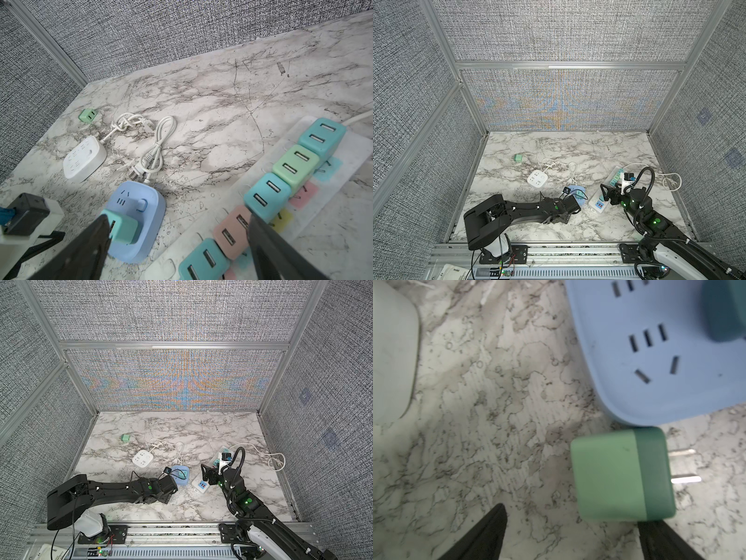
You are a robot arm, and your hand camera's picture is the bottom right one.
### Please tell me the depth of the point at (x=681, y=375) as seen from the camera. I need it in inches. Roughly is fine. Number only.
3

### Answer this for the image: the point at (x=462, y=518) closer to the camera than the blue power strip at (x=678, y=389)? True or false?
false

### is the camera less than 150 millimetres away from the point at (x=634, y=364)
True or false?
true

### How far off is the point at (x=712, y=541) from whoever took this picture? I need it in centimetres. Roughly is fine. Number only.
8

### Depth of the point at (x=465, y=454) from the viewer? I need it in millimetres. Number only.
116

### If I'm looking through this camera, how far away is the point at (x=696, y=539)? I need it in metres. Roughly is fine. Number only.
0.08

